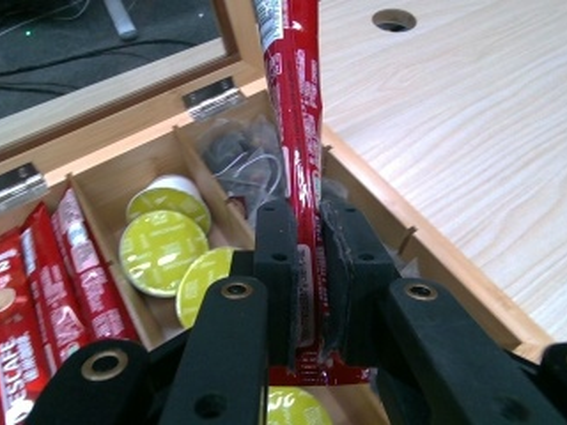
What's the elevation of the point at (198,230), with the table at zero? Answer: 3.7cm
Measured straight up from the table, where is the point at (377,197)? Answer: 7.4cm
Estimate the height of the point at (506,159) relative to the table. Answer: 0.0cm
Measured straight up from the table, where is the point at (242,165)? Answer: 6.2cm
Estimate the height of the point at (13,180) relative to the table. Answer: 7.6cm
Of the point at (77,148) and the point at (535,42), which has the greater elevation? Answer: the point at (77,148)
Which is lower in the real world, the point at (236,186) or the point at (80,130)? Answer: the point at (236,186)
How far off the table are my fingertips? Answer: 14.6cm
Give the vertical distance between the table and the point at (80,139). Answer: 8.2cm
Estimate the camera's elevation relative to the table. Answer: 24.5cm
